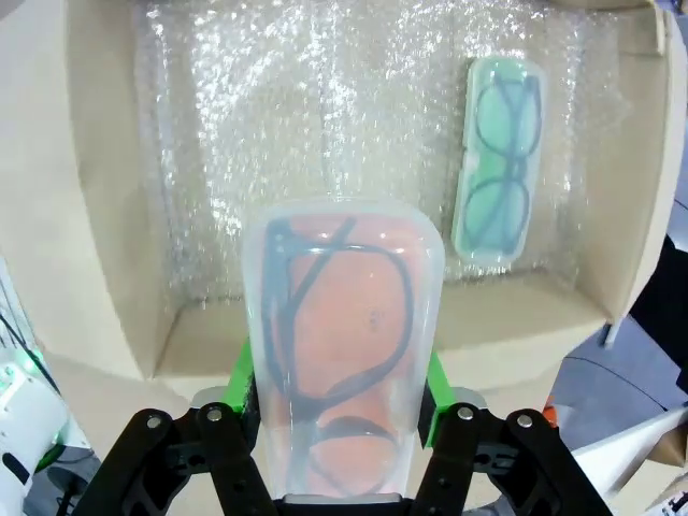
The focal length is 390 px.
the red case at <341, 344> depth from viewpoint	4.7 in
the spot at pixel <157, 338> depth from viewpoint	9.6 in
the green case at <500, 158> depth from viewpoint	10.2 in
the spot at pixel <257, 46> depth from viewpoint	9.0 in
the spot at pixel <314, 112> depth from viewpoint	10.1 in
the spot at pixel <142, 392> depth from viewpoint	13.9 in
